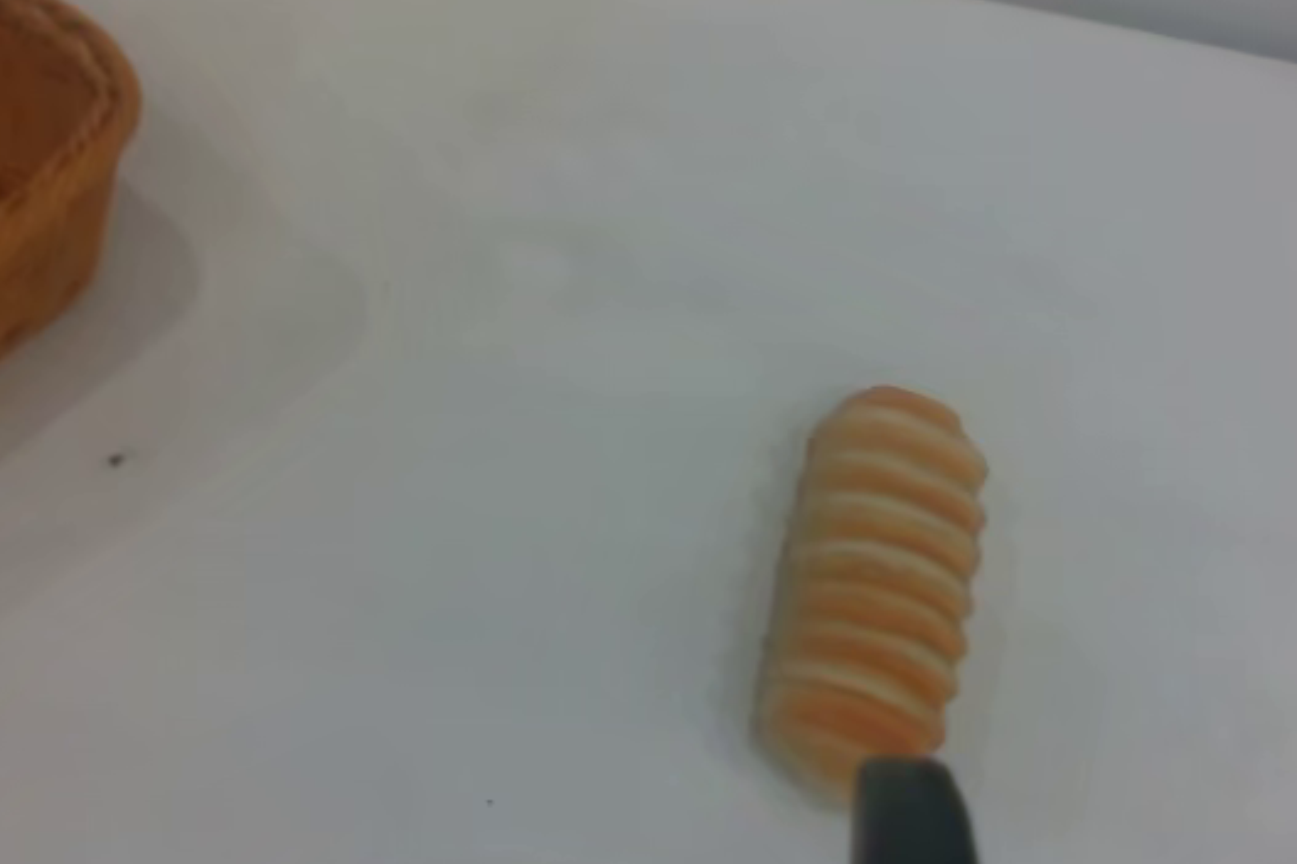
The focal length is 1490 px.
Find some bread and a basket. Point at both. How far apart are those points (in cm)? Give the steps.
Bread: at (879, 552), depth ≈ 46.5 cm
Basket: at (11, 102), depth ≈ 51.3 cm
Gap in the image plane ≈ 32.6 cm
Depth gap = 51.3 - 46.5 = 4.8 cm
Total distance = √(gap in the image plane² + depth gap²) = √(32.6² + 4.8²) = 33.0 cm
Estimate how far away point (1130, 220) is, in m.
0.611
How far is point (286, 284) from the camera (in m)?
0.551
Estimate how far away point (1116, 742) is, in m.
0.486
